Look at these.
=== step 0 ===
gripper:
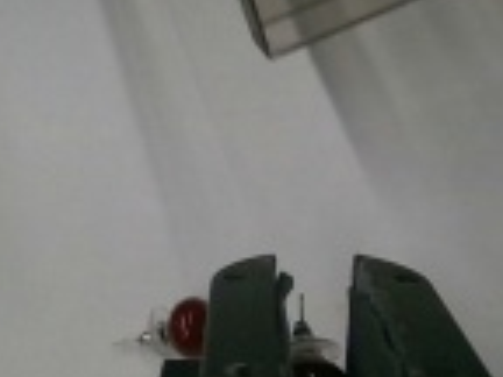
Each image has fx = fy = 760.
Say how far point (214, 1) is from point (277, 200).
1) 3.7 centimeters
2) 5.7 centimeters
2

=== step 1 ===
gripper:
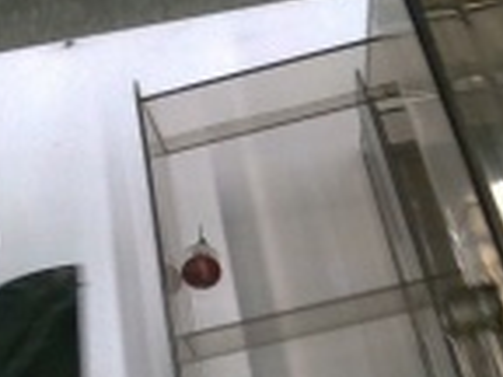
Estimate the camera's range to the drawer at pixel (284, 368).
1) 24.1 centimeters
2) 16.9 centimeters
1

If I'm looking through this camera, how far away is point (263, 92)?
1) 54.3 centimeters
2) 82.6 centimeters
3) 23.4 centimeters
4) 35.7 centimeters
3

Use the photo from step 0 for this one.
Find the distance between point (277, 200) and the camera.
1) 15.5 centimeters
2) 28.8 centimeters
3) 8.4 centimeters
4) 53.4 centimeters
1

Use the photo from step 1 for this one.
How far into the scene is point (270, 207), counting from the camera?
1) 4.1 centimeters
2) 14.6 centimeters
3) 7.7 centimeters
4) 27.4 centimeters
4

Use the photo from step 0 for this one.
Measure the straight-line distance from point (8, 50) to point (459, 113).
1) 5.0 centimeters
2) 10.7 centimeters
2

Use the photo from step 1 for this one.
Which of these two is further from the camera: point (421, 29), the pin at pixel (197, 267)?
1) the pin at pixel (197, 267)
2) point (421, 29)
1

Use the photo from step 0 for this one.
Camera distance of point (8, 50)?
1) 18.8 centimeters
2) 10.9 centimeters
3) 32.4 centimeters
1

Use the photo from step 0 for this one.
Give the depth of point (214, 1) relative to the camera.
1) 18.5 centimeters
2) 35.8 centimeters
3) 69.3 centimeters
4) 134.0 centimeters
1

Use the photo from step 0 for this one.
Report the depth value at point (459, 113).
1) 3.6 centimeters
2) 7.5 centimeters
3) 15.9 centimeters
3

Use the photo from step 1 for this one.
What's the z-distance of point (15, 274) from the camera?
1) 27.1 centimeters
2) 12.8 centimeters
1

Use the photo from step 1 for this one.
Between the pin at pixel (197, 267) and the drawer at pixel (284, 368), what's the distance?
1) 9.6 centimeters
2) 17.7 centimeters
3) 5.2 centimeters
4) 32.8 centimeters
3

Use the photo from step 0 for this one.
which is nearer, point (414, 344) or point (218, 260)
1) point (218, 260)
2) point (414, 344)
2

